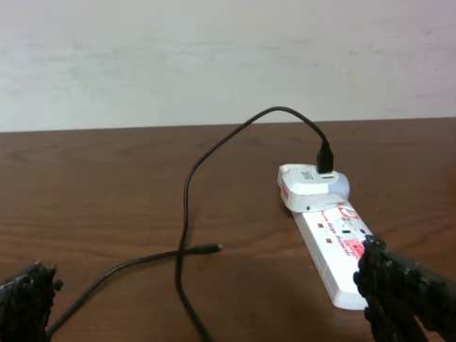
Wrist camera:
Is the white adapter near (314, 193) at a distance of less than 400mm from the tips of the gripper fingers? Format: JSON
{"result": true}
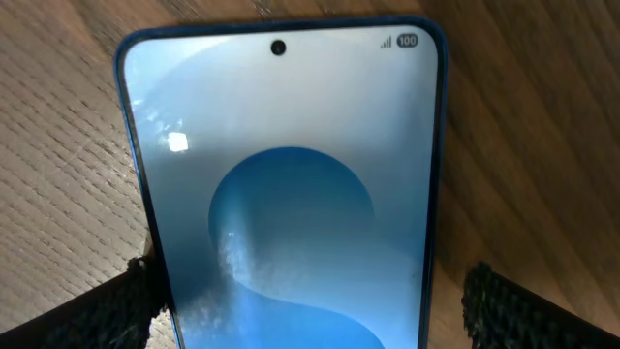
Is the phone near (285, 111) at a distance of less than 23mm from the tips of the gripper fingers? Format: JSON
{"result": false}
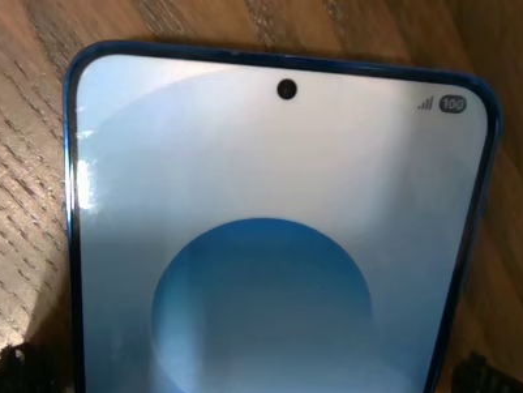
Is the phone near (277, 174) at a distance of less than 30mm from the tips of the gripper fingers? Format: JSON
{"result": false}
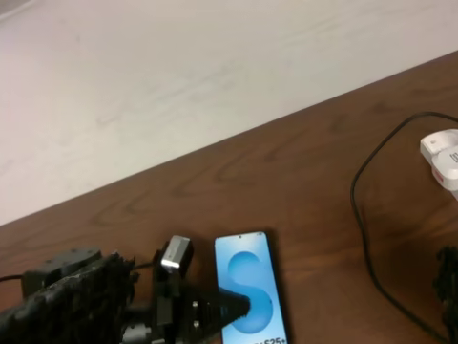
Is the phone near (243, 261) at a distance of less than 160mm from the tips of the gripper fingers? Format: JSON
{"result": false}
